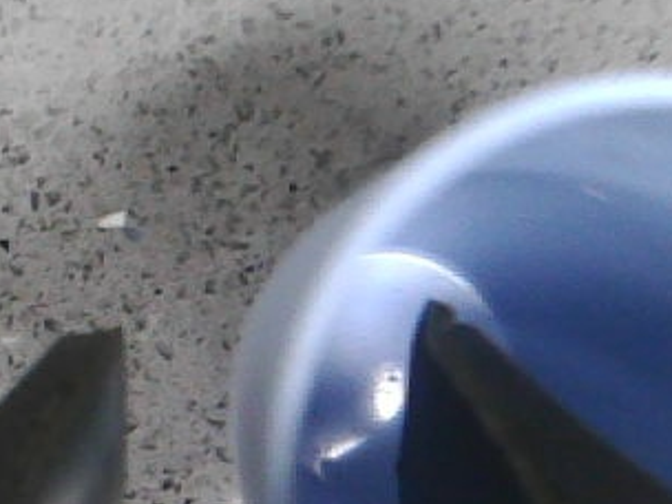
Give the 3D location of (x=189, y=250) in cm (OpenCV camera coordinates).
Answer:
(-2.7, 0.0, 20.1)

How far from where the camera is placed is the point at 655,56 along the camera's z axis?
8.80 inches

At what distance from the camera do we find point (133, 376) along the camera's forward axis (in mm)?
198

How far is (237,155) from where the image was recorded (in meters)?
0.204

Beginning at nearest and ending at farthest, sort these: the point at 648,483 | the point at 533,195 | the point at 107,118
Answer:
1. the point at 648,483
2. the point at 533,195
3. the point at 107,118

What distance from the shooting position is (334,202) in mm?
207

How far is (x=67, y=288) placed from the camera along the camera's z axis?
196 millimetres

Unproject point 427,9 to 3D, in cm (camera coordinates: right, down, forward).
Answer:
(1.8, -4.8, 21.3)

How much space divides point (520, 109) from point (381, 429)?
10.6 cm

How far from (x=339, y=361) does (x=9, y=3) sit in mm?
90

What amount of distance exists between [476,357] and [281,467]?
2.4 centimetres

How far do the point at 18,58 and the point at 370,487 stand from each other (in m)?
0.100

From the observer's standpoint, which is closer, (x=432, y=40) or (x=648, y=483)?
(x=648, y=483)

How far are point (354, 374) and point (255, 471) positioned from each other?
10.0cm

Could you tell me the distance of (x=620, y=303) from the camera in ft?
0.556

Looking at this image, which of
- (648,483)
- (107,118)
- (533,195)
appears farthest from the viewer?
(107,118)

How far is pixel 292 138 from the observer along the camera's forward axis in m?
0.206

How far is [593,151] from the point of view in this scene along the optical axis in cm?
13.9

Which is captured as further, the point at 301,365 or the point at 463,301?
the point at 463,301

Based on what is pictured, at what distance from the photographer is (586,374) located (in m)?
0.183

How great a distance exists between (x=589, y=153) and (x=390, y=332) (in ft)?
0.236

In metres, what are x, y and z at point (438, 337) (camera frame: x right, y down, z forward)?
(0.011, 0.009, 0.114)
